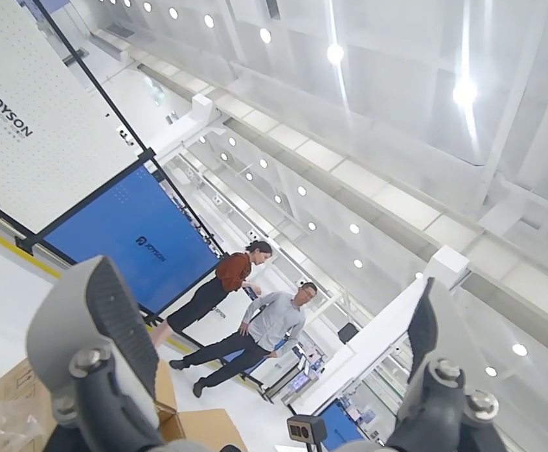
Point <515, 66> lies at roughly four hundred eighty-eight centimetres from the camera.
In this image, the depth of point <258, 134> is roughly nine hundred thirty-seven centimetres.
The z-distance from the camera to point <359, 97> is seven hundred forty centimetres.
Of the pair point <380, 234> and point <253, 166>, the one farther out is point <253, 166>.
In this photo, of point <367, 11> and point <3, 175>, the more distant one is point <367, 11>.
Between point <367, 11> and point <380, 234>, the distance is four hundred seventy-five centimetres.
